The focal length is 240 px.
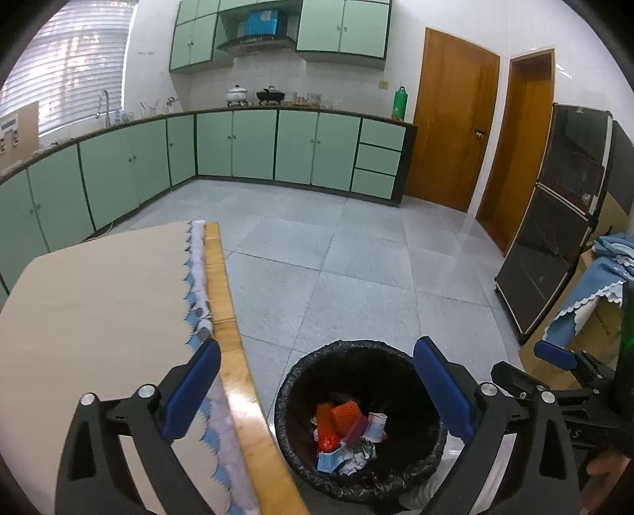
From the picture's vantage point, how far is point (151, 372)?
19.3 cm

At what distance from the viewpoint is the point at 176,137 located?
1.747 metres

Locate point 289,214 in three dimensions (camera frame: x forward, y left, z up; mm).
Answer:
(1685, 202, 390)

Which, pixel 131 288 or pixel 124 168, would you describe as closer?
pixel 131 288

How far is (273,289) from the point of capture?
3.468 ft

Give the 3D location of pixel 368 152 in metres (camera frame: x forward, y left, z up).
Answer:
(1.828, -0.424, 0.978)

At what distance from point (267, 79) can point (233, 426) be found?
9.468ft

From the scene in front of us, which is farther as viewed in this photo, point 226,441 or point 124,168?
point 124,168

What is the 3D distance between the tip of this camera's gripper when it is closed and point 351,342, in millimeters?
405

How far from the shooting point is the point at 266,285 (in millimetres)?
1074

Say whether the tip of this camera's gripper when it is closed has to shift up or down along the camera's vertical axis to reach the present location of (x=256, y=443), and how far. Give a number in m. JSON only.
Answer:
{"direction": "down", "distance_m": 0.120}

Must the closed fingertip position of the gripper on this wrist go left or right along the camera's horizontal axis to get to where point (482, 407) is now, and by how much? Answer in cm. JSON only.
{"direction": "right", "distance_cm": 5.7}

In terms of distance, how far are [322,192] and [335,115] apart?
28.30 inches

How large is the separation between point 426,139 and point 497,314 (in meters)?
1.899

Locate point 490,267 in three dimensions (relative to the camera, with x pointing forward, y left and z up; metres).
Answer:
(1.425, -1.242, 0.014)

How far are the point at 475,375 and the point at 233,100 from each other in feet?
9.285

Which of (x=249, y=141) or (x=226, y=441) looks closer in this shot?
(x=226, y=441)

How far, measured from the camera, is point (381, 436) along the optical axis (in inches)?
18.36

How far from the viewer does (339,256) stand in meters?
1.323

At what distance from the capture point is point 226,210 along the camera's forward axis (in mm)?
1671

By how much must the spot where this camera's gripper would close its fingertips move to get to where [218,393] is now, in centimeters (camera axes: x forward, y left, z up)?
(6.5, 9.4, -8.2)

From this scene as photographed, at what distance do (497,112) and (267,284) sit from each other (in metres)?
2.781

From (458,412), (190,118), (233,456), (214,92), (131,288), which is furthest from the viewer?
(214,92)

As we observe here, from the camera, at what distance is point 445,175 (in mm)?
2222

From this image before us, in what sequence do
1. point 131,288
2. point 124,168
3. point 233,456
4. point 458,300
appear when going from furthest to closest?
point 124,168 → point 458,300 → point 131,288 → point 233,456

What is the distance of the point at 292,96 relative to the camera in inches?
69.14

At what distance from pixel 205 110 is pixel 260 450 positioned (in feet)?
8.633
